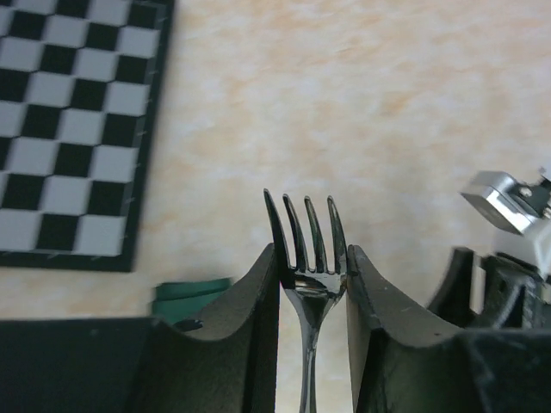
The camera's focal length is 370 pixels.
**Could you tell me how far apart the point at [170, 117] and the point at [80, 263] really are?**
about 6.9 inches

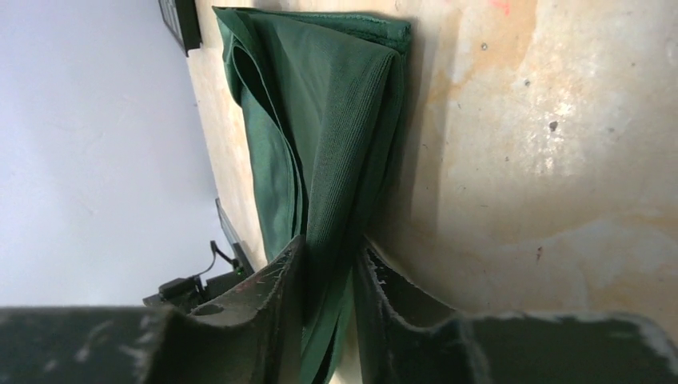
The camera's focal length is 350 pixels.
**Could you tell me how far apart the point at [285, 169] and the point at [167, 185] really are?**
about 25.1 inches

